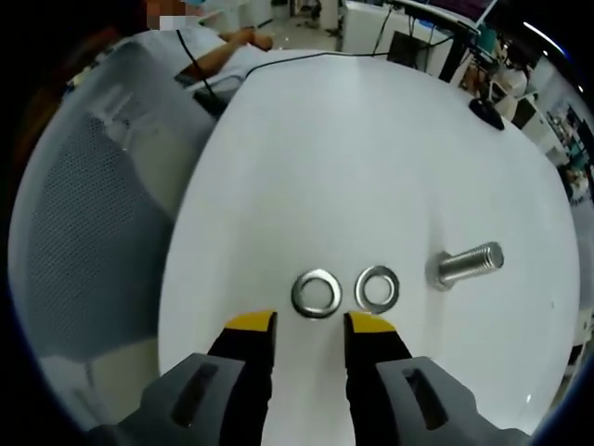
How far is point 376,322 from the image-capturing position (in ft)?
0.28

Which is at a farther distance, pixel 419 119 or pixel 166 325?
pixel 419 119

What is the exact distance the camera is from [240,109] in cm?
19.8

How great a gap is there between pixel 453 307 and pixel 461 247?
5.6 cm

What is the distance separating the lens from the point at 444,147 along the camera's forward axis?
18.0cm

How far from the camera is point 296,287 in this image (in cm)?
13.2

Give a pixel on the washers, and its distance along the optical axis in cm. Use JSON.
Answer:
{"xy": [316, 293], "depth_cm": 13.1}

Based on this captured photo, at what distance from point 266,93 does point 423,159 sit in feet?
0.67

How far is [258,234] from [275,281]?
0.122ft

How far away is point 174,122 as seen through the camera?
0.16 m

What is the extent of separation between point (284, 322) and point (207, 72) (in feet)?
2.38

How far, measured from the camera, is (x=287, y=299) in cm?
13.0

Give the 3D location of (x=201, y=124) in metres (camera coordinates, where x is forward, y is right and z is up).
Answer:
(0.188, -0.121, 0.123)

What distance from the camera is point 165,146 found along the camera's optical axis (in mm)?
160

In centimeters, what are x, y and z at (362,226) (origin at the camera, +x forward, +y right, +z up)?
(14.7, 4.5, 0.1)

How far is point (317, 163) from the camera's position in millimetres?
167

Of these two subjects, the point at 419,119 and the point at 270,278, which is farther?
the point at 419,119

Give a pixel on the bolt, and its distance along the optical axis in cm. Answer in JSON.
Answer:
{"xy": [469, 263], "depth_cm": 9.0}

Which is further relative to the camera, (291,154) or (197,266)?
(291,154)
